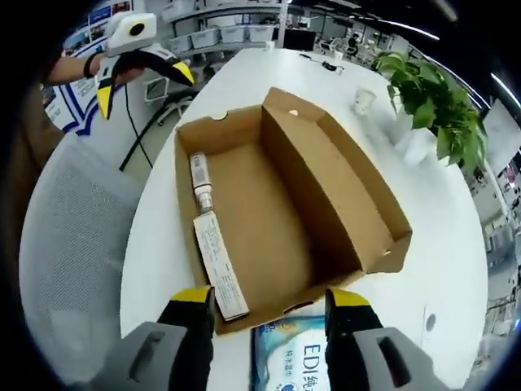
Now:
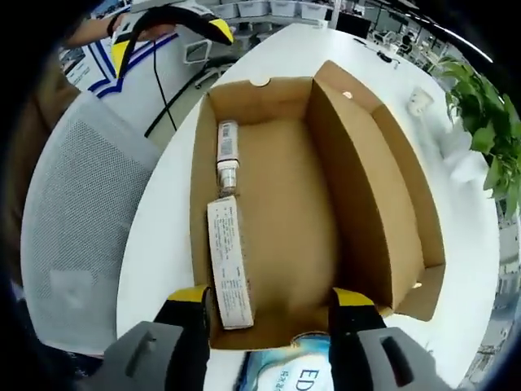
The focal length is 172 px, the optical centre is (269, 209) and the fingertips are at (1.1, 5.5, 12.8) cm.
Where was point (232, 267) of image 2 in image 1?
[221, 265]
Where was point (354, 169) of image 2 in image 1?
[306, 175]
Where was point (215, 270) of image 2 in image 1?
[208, 271]
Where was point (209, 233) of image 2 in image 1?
[198, 242]
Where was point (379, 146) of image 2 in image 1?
[327, 150]
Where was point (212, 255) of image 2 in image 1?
[204, 259]
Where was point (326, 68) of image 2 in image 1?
[271, 95]
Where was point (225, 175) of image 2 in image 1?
[202, 198]
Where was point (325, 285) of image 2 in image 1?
[303, 270]
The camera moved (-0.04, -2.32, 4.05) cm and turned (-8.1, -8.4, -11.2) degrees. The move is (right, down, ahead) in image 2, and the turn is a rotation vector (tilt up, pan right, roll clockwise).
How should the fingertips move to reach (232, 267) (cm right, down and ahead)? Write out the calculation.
Same point in image 1: (221, 265)
Lens distortion: small
Corrected for the turn = (221, 265) rotated by (8.1, 8.4, 11.2) degrees = (241, 231)
Shift in y = 231 − 267 = -36 px
Pixels from centre = 231 − 209 = 22 px
Depth = (focal length × move down − pixels from centre × move ahead) / shift = (172 × (-2.32) − 22 × 4.05) / (-36) = (-399.04 − 89.1) / (-36) = -488.14 / (-36) = 13.6 cm
Right of the camera ≈ -3.1 cm
Down from the camera ≈ 4.8 cm
From the fingertips = (right, down, depth) − fingertips = (-3.1, 4.8, 13.6) − (1.1, 5.5, 12.8) = (-4.2, -0.7, 0.8) cm
Between the fingers? maybe
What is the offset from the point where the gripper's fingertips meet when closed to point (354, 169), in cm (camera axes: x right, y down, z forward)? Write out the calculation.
Same point in image 1: (306, 175)
Lens distortion: too large to triangulate
Estimated depth ≈ 15.5 cm
Right of the camera ≈ 8.6 cm
Down from the camera ≈ -4.1 cm
From the fingertips = (right, down, depth) − fingertips = (8.6, -4.1, 15.5) − (1.1, 5.5, 12.8) = (7.5, -9.6, 2.7) cm
Between the fingers? no
